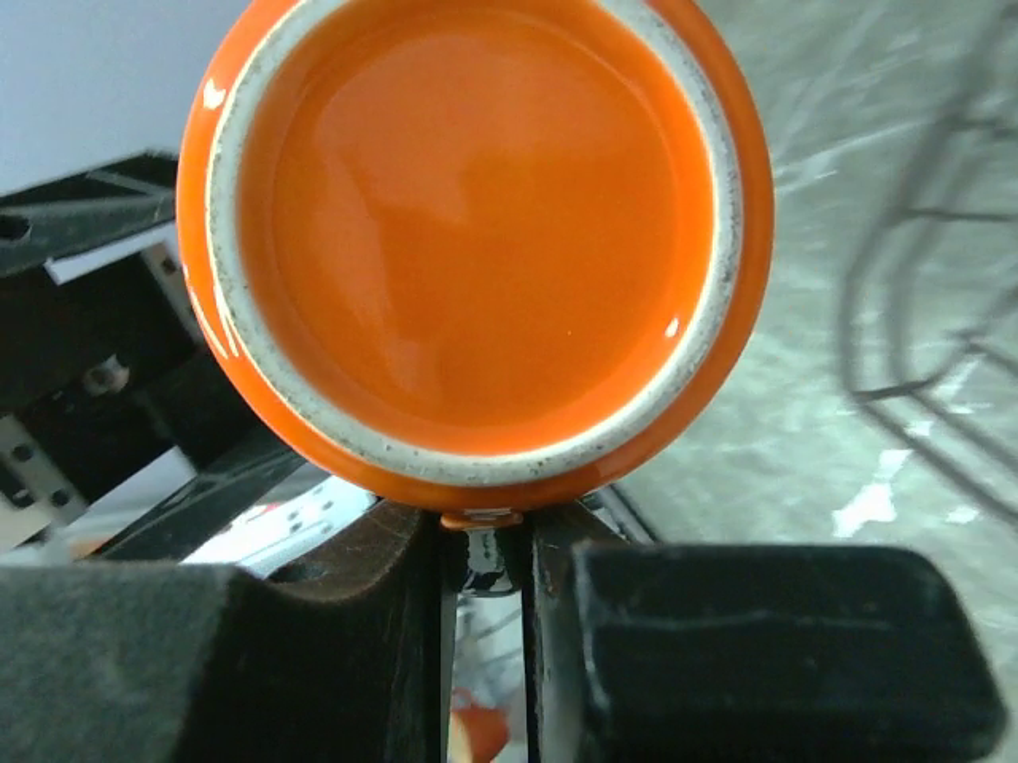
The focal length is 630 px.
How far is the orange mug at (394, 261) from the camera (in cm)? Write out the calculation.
Actual size ≈ 8.8 cm
Endpoints: (183, 261), (769, 261)
Size in the image = 769 - 183 = 586 px
Depth = focal length × actual size / size in the image = 630 × 8.8 / 586 = 9.5 cm
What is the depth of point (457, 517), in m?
0.093
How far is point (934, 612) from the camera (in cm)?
3.4
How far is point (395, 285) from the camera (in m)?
0.098
